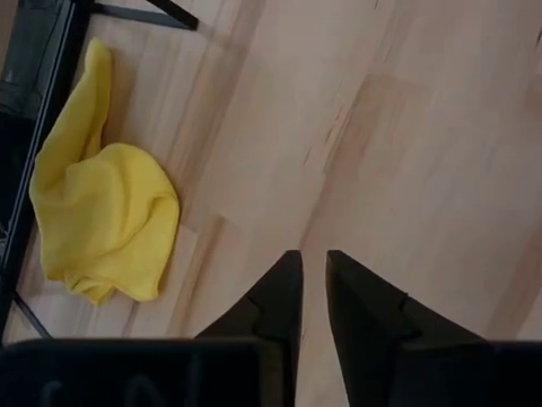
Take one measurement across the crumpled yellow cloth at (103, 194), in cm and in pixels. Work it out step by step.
True size ~ 24.5 cm
Endpoints: (82, 71), (120, 291)
Size in pixels = sqrt((120 - 82)**2 + (291 - 71)**2) = 223 px
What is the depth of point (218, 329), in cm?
6.1
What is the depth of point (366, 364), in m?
0.070
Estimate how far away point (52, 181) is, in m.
0.371
